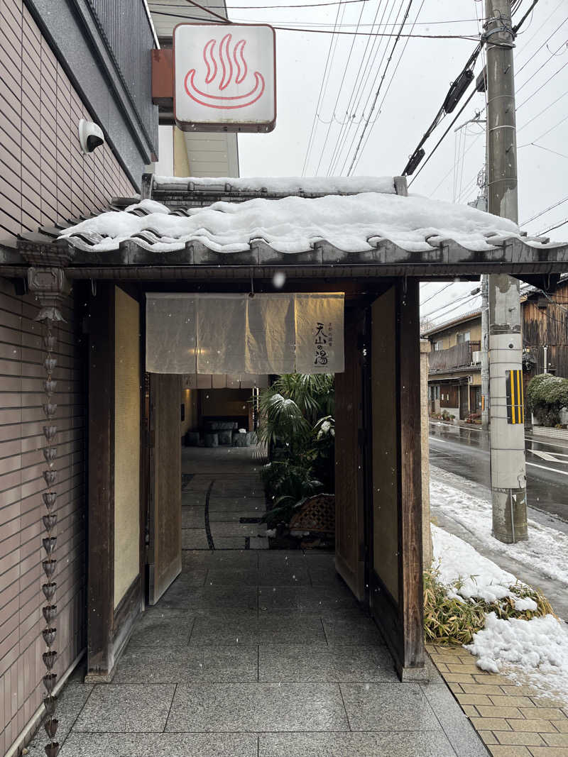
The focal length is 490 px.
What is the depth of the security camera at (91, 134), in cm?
470.7
